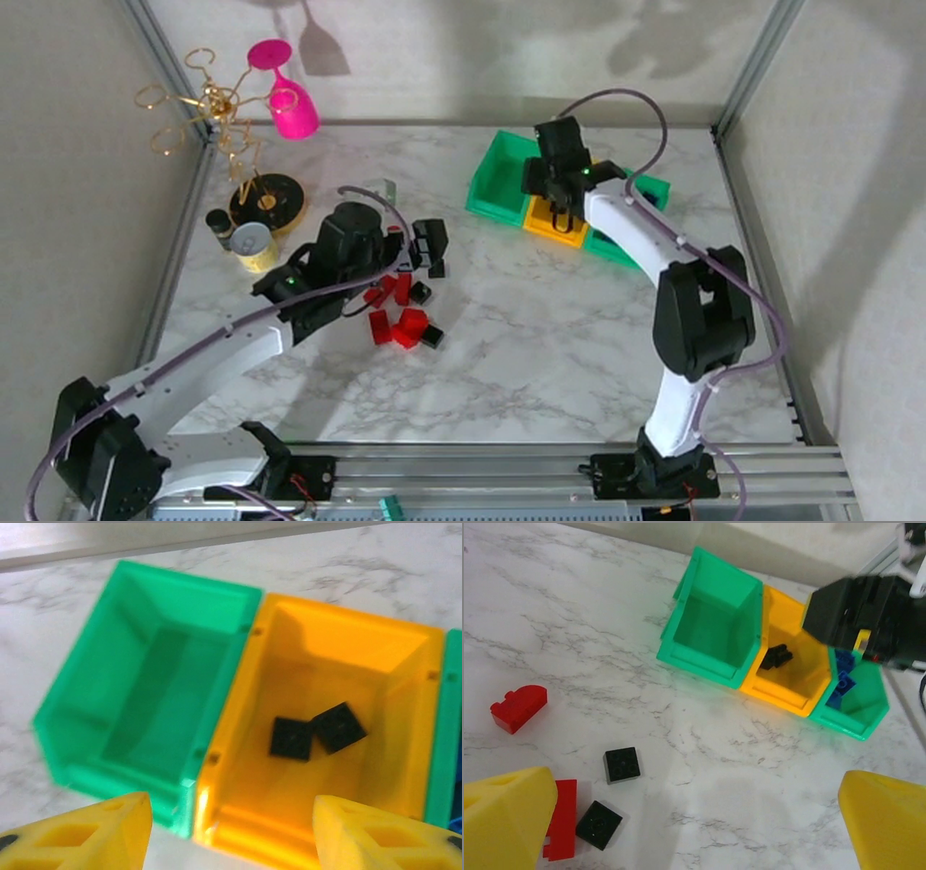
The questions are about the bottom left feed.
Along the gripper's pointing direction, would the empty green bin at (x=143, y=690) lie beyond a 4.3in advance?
yes
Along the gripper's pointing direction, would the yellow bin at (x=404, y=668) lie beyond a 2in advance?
yes
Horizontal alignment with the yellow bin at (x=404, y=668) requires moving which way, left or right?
right
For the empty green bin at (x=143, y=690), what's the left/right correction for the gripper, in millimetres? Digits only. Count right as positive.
-85
